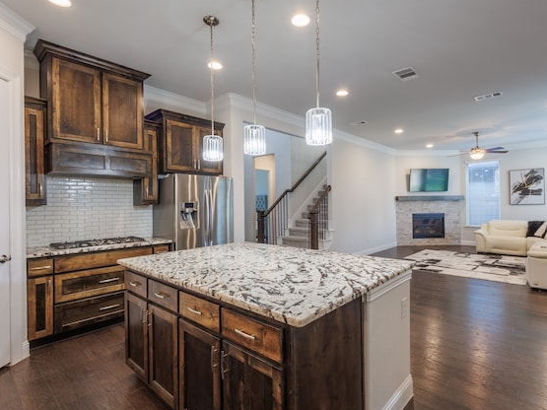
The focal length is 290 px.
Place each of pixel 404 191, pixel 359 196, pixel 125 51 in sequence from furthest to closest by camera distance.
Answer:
pixel 404 191
pixel 359 196
pixel 125 51

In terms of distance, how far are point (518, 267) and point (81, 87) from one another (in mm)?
7537

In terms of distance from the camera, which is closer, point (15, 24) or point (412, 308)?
point (15, 24)

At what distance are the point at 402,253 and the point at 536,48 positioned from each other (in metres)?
5.33

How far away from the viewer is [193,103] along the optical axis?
14.8 feet

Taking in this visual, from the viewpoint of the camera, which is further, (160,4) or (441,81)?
(441,81)

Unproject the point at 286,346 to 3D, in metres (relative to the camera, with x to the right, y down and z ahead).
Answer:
(0.05, 0.56, 1.17)

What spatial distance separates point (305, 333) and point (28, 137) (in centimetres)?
318

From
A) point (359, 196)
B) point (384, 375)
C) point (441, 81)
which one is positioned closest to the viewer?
point (384, 375)

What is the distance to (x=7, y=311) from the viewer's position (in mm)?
2605

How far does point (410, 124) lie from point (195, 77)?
4.29 meters

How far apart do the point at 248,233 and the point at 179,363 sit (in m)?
5.77

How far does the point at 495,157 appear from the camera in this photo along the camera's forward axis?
26.0 ft

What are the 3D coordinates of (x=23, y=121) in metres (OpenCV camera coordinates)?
(-2.21, -0.74, 2.75)

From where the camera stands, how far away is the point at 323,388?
1.29m

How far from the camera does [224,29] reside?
8.74 ft

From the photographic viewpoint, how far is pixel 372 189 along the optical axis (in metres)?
7.56

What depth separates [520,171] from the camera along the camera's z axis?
747 cm

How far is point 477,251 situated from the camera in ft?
23.4

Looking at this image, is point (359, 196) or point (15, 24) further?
point (359, 196)

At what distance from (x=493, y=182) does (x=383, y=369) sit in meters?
8.62

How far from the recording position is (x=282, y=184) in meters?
7.47

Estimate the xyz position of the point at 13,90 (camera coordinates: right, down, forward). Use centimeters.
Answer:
(-223, -99, 267)
